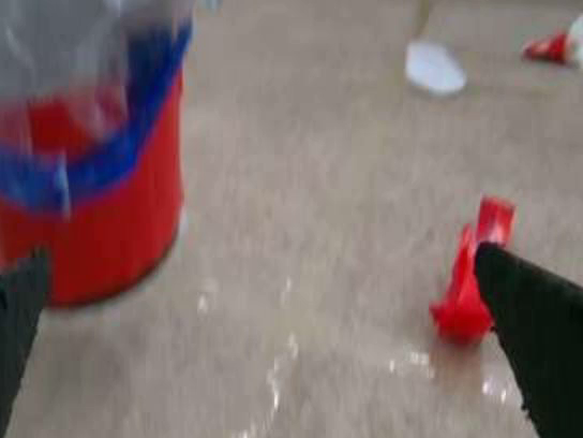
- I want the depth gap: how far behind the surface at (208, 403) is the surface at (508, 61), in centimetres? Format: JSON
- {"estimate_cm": 67.0}
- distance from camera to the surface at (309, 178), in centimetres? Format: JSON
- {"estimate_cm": 74.4}
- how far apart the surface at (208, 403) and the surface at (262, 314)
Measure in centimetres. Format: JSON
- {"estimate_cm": 10.9}
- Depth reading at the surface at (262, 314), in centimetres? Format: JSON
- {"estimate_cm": 52.6}
